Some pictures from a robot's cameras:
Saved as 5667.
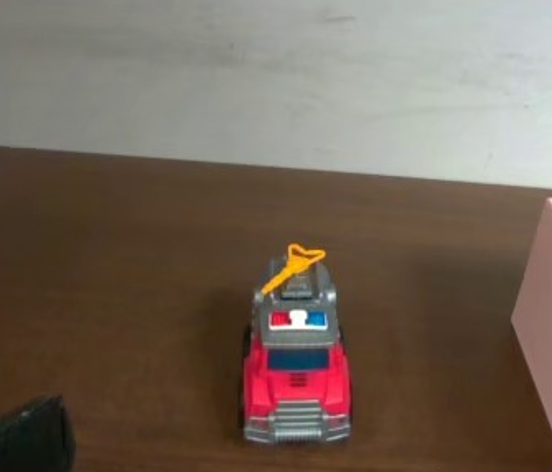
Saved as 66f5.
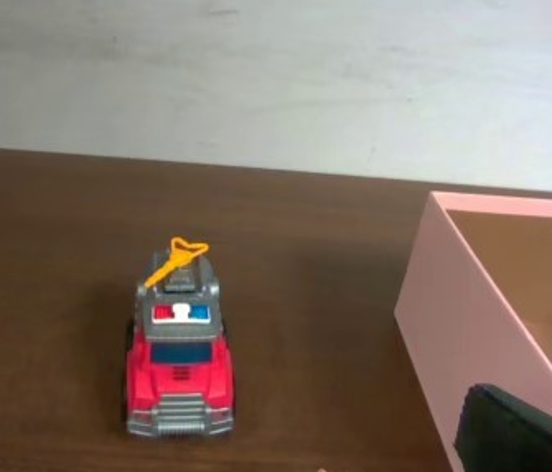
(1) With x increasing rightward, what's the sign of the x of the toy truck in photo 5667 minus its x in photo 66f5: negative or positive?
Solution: positive
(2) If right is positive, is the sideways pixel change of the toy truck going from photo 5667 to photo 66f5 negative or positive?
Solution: negative
